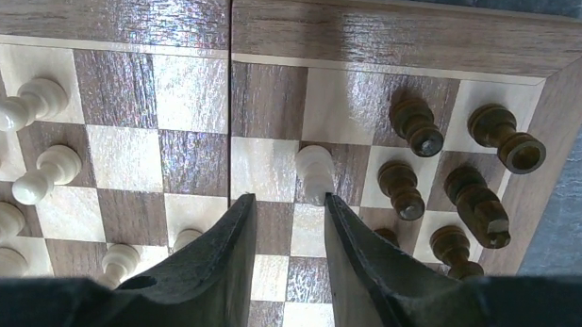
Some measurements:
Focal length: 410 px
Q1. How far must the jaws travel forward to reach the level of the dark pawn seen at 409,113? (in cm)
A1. 3

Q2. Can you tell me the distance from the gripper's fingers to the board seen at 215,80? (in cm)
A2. 6

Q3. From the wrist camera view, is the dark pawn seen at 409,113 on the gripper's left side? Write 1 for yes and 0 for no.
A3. 0

